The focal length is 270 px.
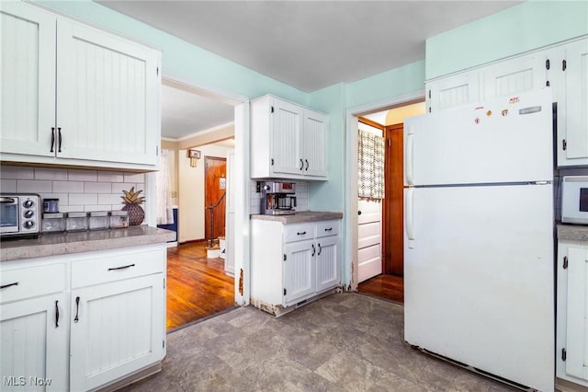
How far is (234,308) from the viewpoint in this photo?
2832 millimetres

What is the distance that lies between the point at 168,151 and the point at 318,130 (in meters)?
4.24

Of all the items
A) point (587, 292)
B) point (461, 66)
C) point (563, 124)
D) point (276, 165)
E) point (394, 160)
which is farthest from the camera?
point (394, 160)

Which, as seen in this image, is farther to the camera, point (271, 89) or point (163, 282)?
point (271, 89)

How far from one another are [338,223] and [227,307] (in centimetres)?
158

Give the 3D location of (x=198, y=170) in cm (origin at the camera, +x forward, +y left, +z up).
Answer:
(669, 236, 63)

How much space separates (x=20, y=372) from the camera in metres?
1.27

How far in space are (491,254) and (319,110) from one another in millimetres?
2557

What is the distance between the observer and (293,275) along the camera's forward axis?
2705 mm

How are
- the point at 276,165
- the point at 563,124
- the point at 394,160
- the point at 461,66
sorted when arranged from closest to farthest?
the point at 563,124, the point at 461,66, the point at 276,165, the point at 394,160

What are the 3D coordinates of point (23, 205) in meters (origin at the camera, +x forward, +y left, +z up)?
(1.45, 1.46, -0.05)

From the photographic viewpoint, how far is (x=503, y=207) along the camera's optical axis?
164cm

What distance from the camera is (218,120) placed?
192 inches

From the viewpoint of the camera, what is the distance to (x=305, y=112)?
10.4ft

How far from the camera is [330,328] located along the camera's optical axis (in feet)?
7.87

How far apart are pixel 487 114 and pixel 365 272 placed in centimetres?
268

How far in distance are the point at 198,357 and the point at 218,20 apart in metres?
2.59

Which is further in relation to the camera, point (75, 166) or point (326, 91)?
point (326, 91)

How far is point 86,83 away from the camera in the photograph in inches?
63.8

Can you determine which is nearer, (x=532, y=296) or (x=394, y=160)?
(x=532, y=296)

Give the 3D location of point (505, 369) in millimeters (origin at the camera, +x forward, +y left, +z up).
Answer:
(1622, -1277, -1045)

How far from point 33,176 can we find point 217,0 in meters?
1.72

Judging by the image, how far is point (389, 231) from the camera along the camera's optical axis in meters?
4.23
